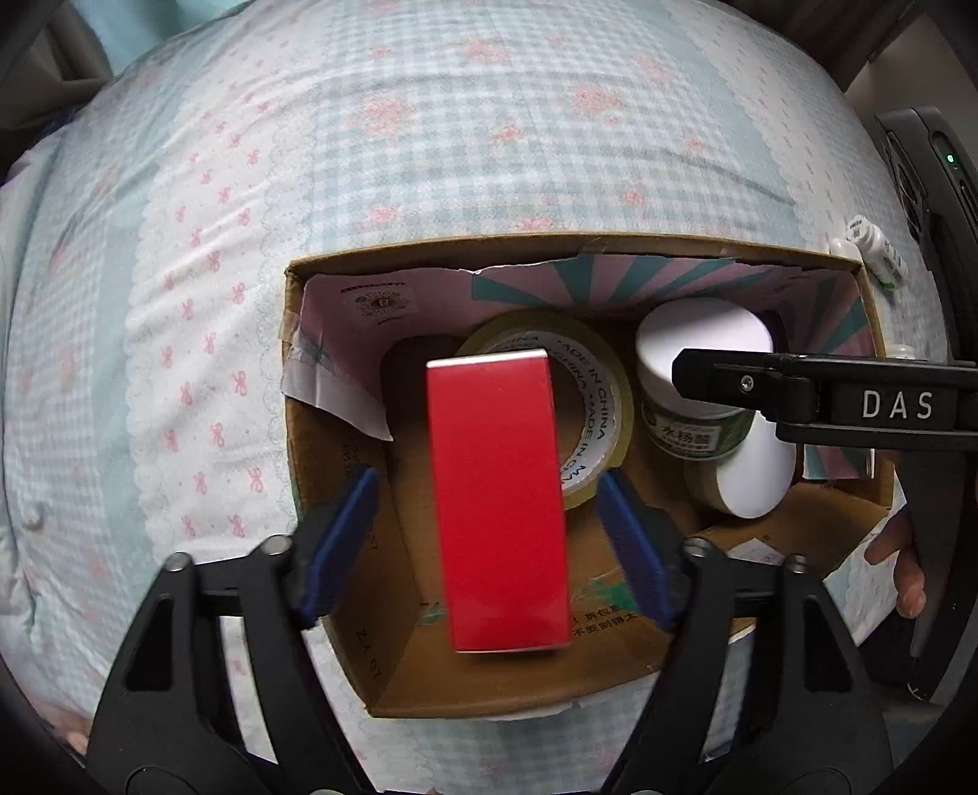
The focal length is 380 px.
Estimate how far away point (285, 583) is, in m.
0.063
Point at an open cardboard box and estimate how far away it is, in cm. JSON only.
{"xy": [343, 618], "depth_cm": 10.4}
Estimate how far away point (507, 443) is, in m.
0.125
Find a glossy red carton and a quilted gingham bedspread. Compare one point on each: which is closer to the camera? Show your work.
Glossy red carton: at (499, 507), depth ~ 12.2 cm
Quilted gingham bedspread: at (427, 141), depth ~ 22.6 cm
Compare the depths: 12.2 < 22.6
Closer to the camera: glossy red carton
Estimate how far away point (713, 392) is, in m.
0.114
